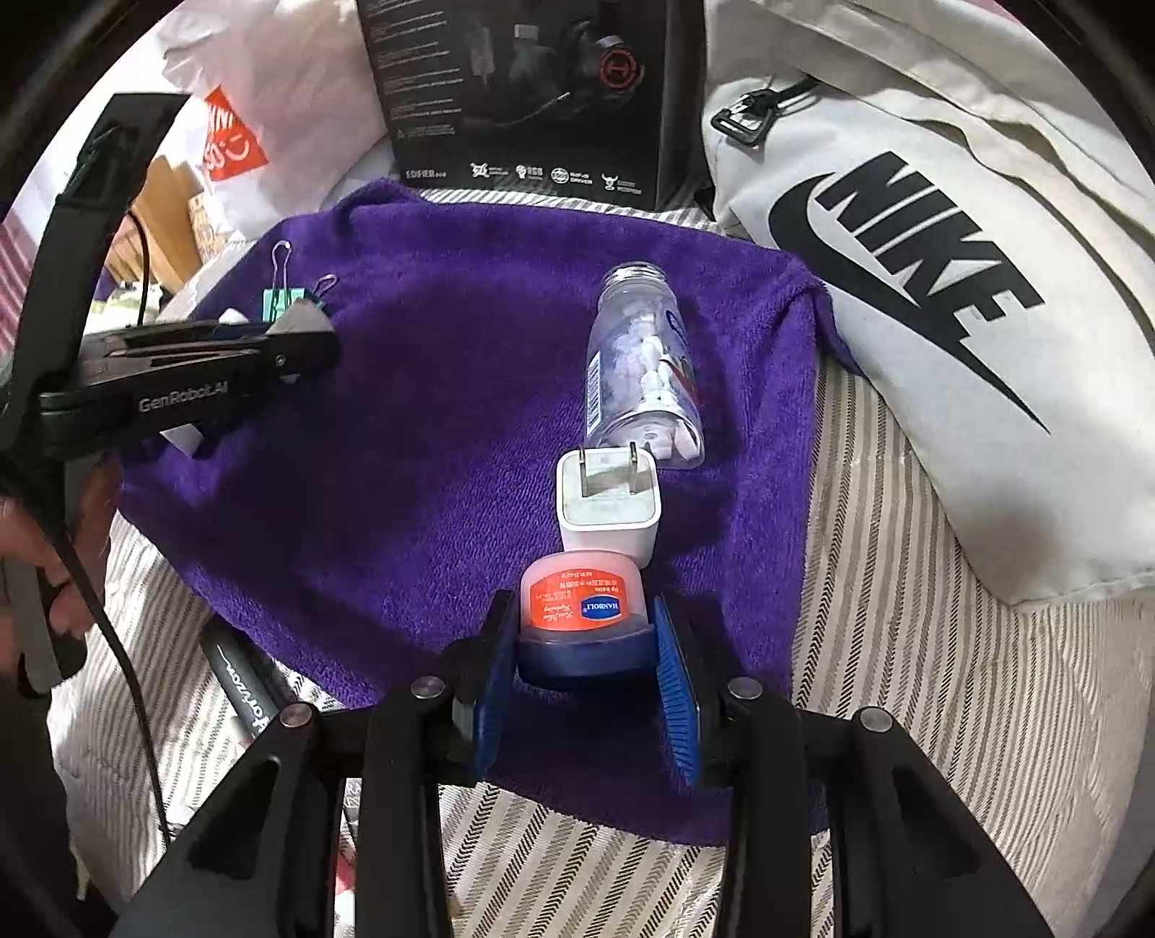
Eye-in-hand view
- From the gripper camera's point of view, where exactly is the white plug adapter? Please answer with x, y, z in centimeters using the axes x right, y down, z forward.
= 0.6, 0.4, 11.5
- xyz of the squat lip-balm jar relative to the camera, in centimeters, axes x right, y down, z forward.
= -0.1, 3.0, 10.5
